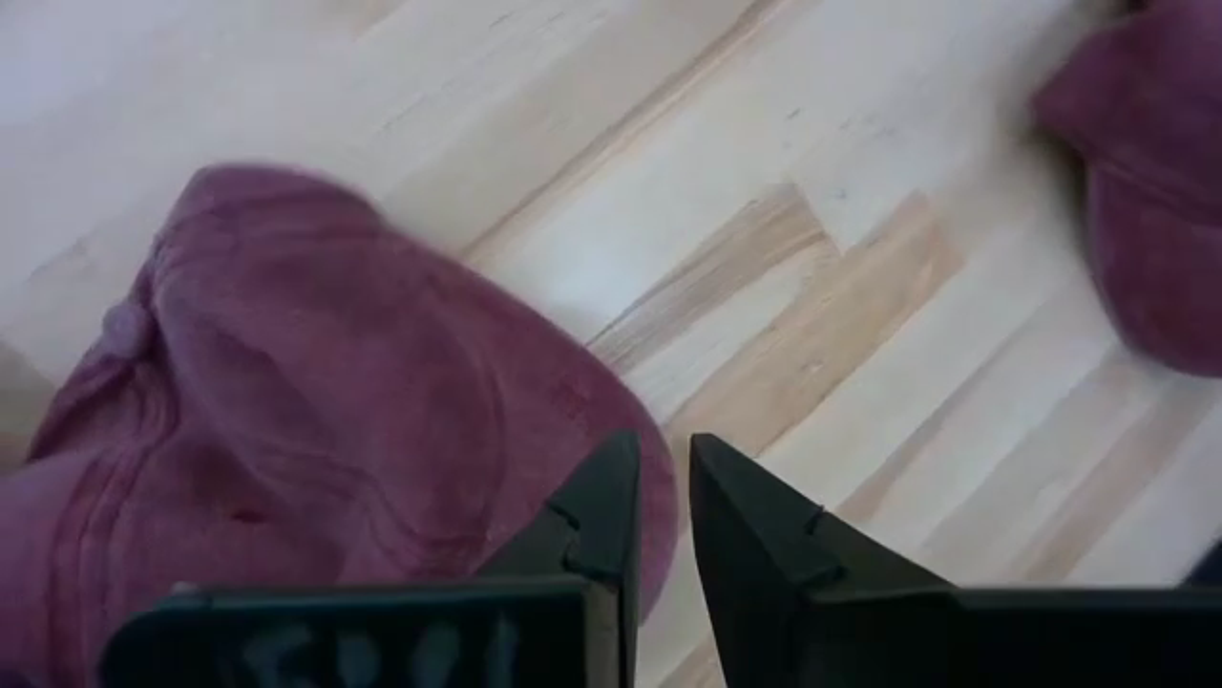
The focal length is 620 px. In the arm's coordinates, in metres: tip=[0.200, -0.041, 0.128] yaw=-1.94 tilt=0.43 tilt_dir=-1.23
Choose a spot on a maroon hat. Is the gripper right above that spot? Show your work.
Maroon hat: at (329, 413)
Spot straight below the gripper: (543, 384)
Offset right in the picture ≈ -0.065 m
Offset up in the picture ≈ -0.001 m
Picture right, in the arm's axes = (cos(yaw), sin(yaw)) = (cos(-1.94), sin(-1.94)) = (-0.361, -0.933)
Picture up, in the arm's axes = (-sin(yaw), cos(yaw)) = (0.933, -0.361)
Move = offset right × picture right + offset up × picture up = -0.065 × (-0.361, -0.933) + (-0.001) × (0.933, -0.361) = (0.023, 0.061) m
Goal = tip + move = (0.200, -0.041) + (0.023, 0.061) = (0.223, 0.020) m
Length of the move = √(0.023² + 0.061²) = 0.065 m
Lined up (within 0.02 m)? 0.065 ≥ 0.02, so no
